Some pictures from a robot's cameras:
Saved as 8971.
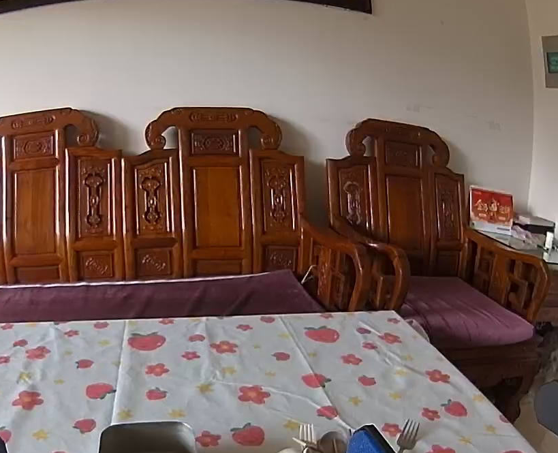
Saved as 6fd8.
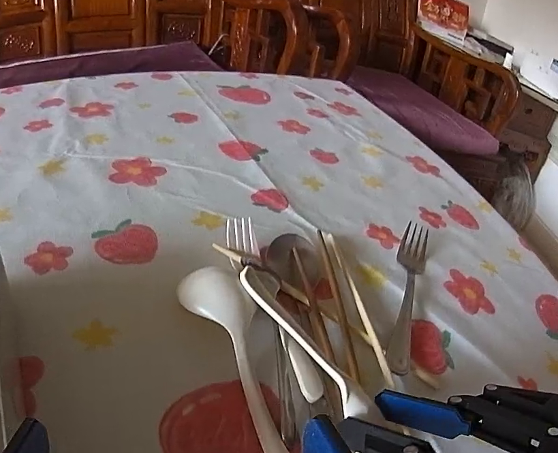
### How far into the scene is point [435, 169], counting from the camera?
0.57 metres

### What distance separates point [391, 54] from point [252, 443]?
1.62 metres

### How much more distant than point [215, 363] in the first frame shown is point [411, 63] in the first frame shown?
1.03 metres

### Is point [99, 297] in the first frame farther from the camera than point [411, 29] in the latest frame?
no

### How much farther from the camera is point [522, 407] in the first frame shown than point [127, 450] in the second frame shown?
1.26 metres

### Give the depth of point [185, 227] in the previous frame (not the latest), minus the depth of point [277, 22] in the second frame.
0.63 metres

